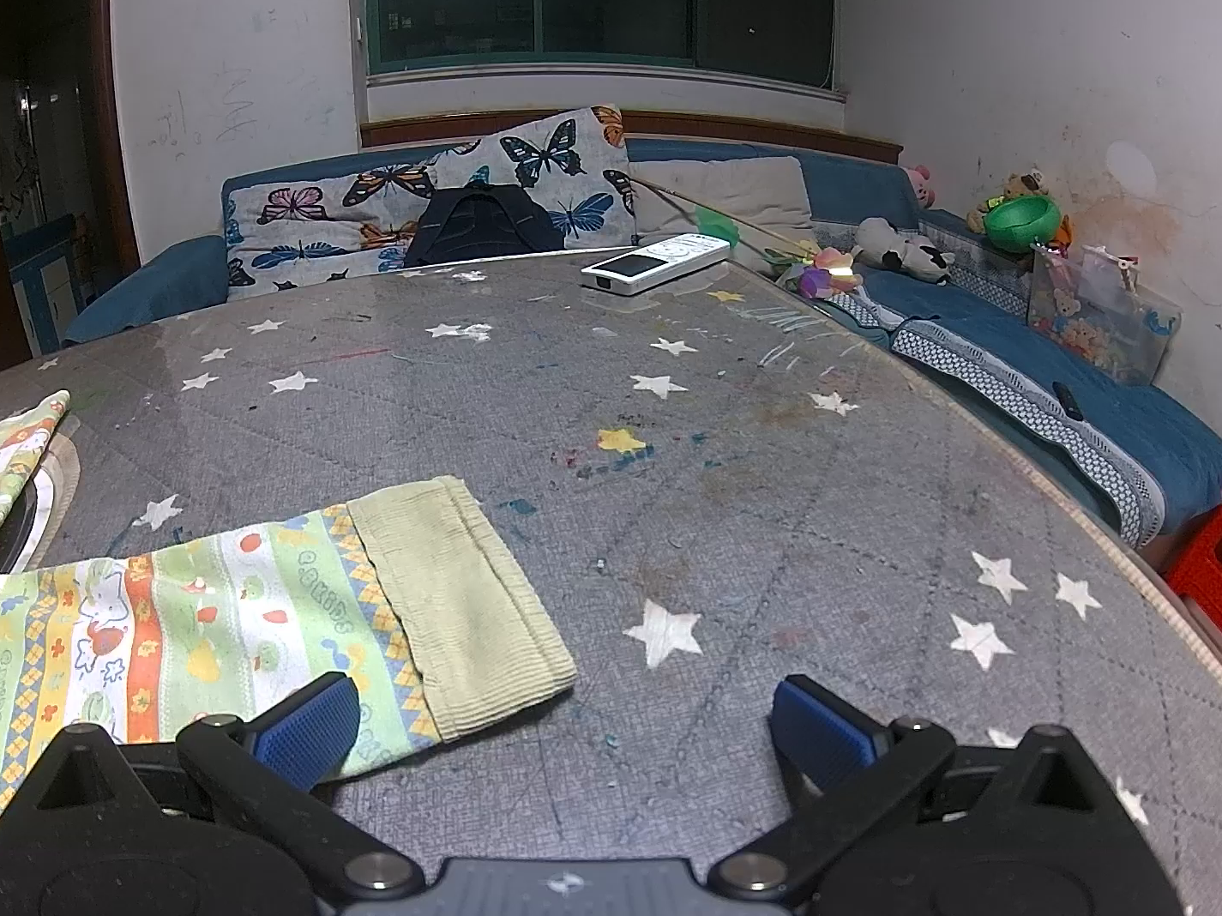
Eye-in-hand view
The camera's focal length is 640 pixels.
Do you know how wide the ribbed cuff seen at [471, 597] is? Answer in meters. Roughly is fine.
0.04 m
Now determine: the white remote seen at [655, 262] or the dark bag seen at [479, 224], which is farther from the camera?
The dark bag
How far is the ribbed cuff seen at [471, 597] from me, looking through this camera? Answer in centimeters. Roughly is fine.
19 cm
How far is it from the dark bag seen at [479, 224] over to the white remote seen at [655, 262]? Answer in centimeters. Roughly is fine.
117 cm
